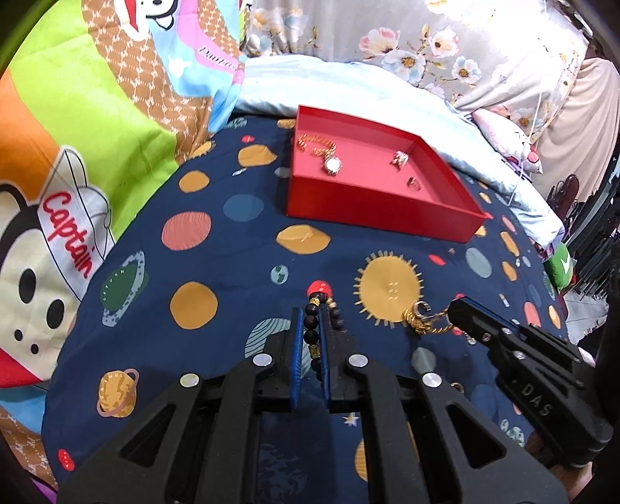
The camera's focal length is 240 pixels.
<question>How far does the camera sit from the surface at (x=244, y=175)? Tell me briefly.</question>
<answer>I'd estimate 26.7cm.</answer>
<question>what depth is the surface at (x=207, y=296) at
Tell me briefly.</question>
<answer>Approximately 16.3cm.</answer>
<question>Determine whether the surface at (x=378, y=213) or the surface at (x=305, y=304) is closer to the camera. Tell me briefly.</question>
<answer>The surface at (x=305, y=304).</answer>
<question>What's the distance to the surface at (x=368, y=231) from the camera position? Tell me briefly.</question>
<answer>Approximately 24.1cm.</answer>
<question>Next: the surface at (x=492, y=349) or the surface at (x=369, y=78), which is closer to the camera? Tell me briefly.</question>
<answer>Pretty sure it's the surface at (x=492, y=349).</answer>
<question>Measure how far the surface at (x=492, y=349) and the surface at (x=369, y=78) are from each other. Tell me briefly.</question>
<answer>I get 114.6cm.</answer>
